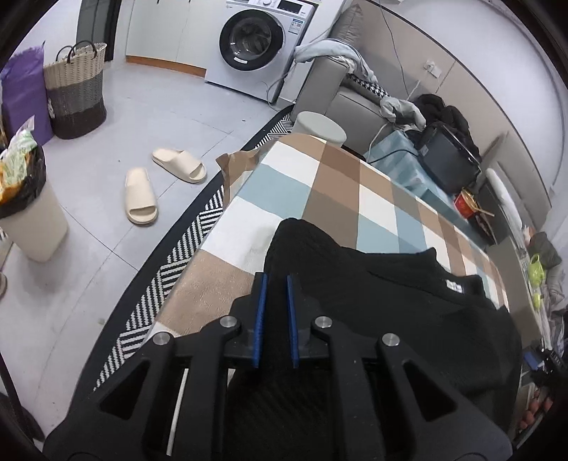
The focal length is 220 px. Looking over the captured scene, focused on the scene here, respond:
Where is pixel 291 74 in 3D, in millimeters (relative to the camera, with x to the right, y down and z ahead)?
(107, -1159, 1402)

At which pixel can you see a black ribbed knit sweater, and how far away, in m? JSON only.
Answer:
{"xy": [408, 312], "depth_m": 0.187}

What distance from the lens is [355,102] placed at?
1182mm

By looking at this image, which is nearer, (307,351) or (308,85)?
(307,351)

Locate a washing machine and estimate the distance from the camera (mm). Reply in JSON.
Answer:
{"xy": [256, 39], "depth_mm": 1227}

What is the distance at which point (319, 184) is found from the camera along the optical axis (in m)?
0.279

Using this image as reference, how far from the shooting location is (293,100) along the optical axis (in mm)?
1563

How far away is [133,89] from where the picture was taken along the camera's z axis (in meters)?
1.205

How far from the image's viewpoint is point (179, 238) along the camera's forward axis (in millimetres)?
690

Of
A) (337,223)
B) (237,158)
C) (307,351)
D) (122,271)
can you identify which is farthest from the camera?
(122,271)

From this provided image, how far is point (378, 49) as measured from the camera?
1.318 meters

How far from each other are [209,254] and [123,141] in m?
1.113

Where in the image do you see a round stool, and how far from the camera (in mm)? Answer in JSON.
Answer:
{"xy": [321, 126], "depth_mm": 1124}

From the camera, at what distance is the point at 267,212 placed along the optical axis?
0.723 feet

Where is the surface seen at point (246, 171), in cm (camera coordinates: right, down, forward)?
(-5.4, -9.1, 36.3)

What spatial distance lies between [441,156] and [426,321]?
875 mm

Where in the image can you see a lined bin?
[28, 213]

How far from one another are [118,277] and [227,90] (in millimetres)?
1639

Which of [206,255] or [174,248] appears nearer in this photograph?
[206,255]

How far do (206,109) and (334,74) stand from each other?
86.1cm

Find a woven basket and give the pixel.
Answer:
(76, 88)

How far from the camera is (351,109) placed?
3.981 feet
